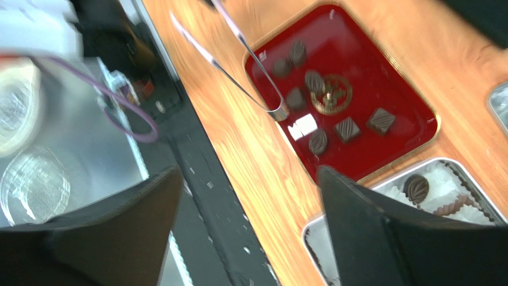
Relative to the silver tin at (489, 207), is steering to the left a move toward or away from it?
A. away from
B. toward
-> A. away from
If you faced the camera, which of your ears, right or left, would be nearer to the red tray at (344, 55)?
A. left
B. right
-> A. left
